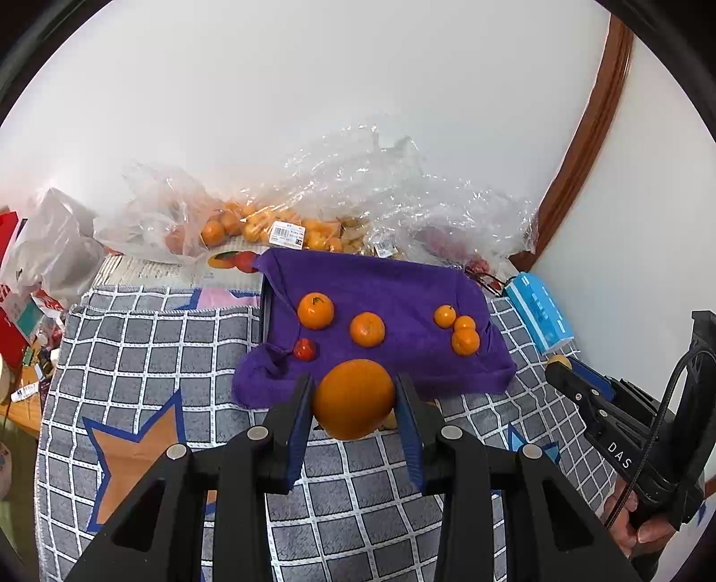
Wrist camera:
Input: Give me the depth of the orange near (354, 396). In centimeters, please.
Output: The camera is 10.0 centimeters from the orange near (354, 396).
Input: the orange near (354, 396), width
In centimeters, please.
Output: The orange near (354, 396): about 3.5 centimeters.
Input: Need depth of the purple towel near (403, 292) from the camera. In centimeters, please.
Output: Looks like 42.0 centimeters.
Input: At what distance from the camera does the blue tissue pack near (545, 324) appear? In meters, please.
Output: Approximately 0.404 meters.
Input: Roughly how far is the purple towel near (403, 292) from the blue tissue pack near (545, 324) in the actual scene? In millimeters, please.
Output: Looks like 270 millimeters.
